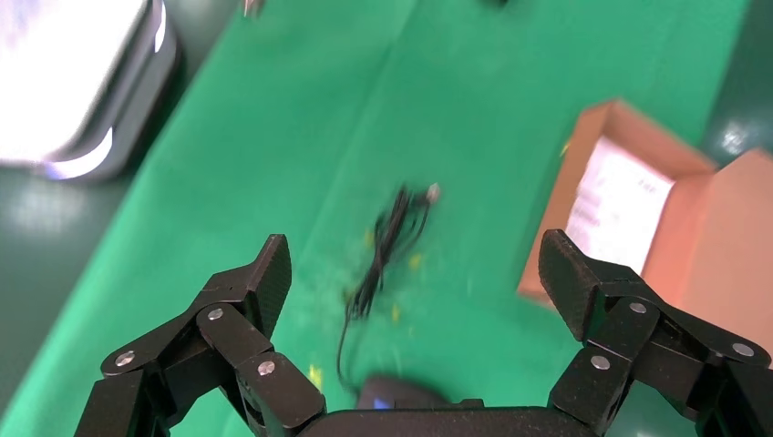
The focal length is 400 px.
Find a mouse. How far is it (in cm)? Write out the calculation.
Position in the image: (401, 393)
Endpoints: (359, 392), (434, 390)
Size in pixels = sqrt((434 - 359)**2 + (392 - 390)**2) = 75 px
True size ~ 8.1 cm
Distance from the camera = focal length * true size / size in pixels = 400 * 8.1 / 75 = 43.2 cm
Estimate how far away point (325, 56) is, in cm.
38.9
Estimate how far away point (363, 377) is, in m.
0.400
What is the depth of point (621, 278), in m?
0.114
